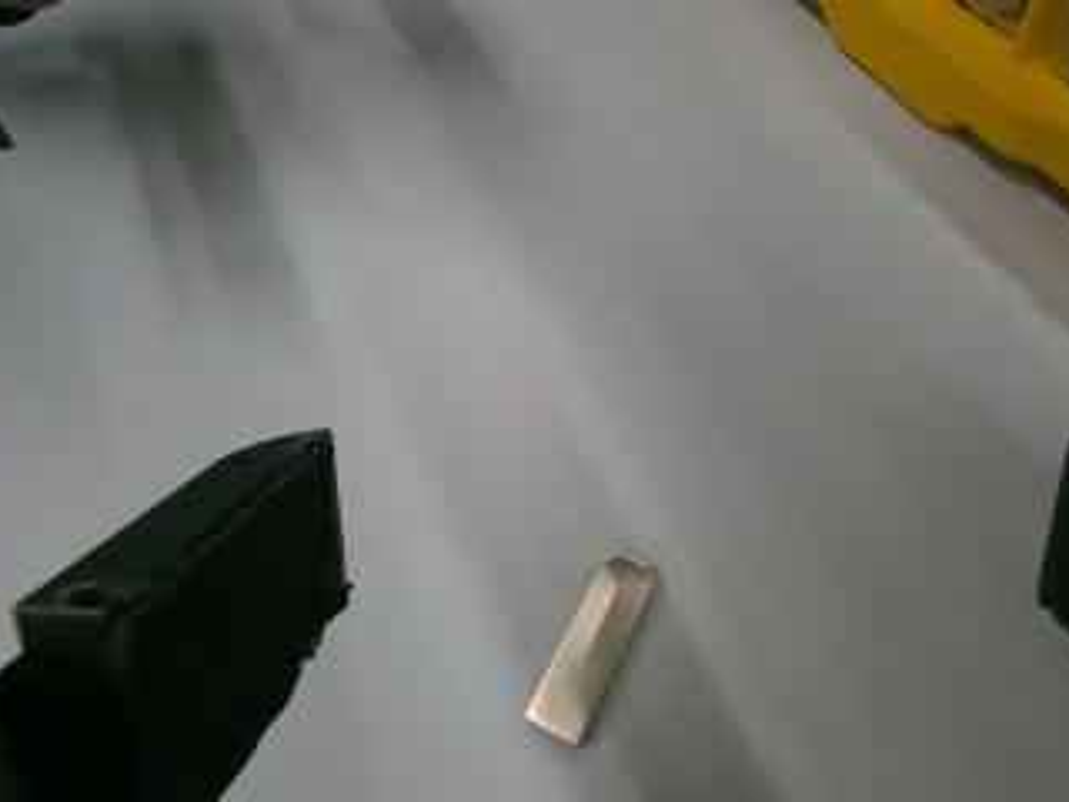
Question: The small silver USB stick — how wide is it in reality? Reply in plain English.
Answer: It's about 1.3 cm across.

Question: Check the length of the small silver USB stick. Reply in plain English.
Answer: close to 3.7 cm

